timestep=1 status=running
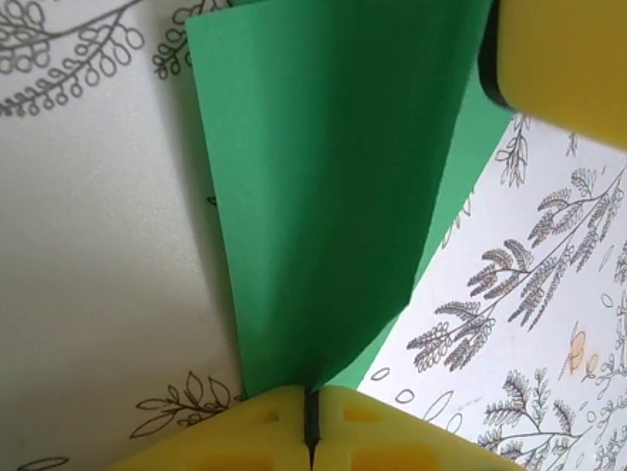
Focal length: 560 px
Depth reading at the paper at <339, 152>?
Approximately 0.079 m.
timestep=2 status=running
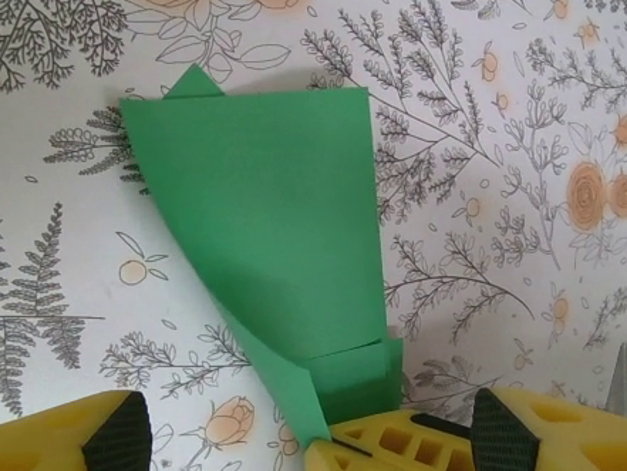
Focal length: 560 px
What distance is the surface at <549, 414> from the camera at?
About 0.081 m from the camera.
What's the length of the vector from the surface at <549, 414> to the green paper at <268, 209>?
Best guess: 0.126 m.
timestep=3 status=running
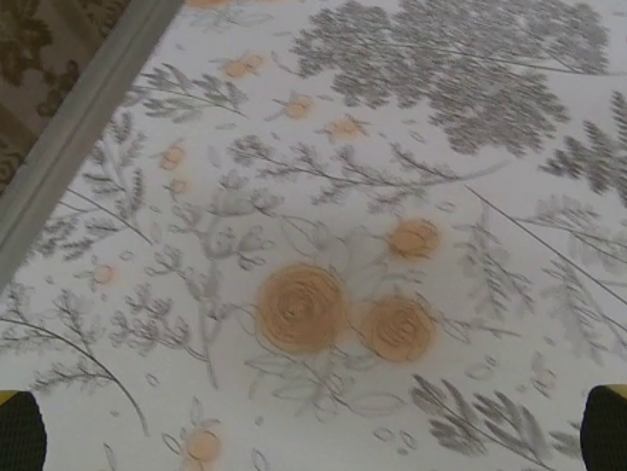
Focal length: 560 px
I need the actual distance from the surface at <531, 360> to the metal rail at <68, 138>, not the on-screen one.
I get 0.265 m.
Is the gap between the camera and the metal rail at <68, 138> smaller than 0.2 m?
No
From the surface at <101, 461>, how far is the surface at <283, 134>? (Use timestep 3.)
Around 0.167 m.
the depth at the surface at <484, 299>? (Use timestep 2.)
0.272 m, roughly.
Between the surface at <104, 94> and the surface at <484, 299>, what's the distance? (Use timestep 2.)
Somewhere around 0.195 m.
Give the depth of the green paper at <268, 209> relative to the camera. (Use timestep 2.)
Its depth is about 0.191 m.
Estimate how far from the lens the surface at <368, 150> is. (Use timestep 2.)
It's about 0.213 m away.
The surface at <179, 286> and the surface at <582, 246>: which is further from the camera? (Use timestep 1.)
The surface at <582, 246> lies farther out.
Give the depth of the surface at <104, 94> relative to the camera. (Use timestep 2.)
Maybe 0.164 m.
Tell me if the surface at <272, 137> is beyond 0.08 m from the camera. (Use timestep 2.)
Yes
